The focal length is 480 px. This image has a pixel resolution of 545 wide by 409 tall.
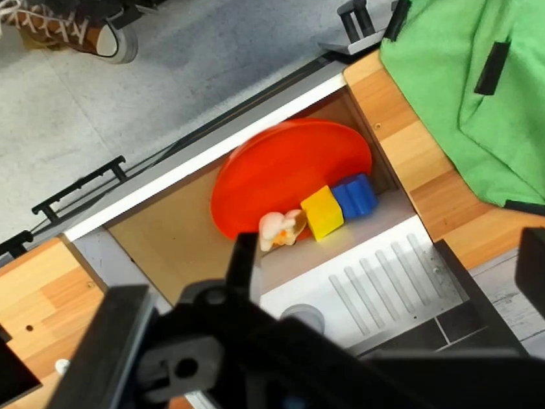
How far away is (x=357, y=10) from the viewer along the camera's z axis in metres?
0.565

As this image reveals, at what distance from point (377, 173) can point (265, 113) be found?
0.504 feet

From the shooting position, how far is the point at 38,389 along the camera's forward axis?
1.925 feet

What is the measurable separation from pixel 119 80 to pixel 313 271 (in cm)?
72.0

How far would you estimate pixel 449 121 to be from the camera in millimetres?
435

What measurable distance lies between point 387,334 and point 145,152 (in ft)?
2.434

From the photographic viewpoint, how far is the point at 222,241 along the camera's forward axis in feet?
1.959

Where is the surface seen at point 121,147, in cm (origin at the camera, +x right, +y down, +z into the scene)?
(-33.2, -12.6, 108.1)

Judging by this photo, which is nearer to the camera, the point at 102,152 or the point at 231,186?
the point at 231,186

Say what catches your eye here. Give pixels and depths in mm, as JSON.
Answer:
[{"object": "red dish", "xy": [278, 167], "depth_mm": 519}, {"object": "pinkish toy", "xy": [274, 230], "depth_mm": 538}, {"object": "yellow block", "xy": [320, 213], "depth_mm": 547}, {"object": "blue block", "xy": [354, 195], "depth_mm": 523}]

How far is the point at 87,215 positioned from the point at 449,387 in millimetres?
519

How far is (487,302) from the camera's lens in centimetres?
37.5

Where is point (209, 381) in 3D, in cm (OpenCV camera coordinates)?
(-1.5, 4.3, 11.8)

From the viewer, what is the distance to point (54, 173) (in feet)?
3.651

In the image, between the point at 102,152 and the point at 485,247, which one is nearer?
the point at 485,247

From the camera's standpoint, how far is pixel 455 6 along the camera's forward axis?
15.90 inches

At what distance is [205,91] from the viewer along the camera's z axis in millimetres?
1026

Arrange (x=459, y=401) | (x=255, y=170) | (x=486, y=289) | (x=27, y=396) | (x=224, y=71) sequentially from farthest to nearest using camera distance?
(x=224, y=71) → (x=27, y=396) → (x=255, y=170) → (x=486, y=289) → (x=459, y=401)
